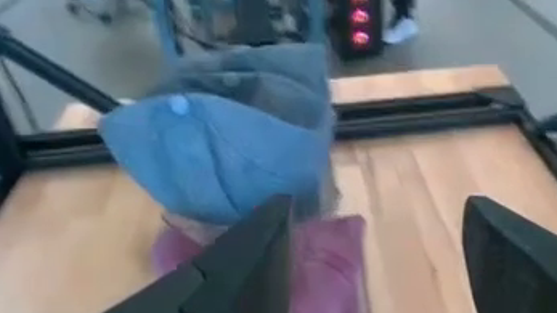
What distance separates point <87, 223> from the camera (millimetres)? 662 millimetres
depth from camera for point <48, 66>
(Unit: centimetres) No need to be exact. 67 centimetres
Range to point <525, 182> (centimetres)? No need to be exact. 63 centimetres
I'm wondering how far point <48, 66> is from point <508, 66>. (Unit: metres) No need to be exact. 2.42 metres
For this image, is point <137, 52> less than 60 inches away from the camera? no
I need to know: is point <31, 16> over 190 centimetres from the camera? yes
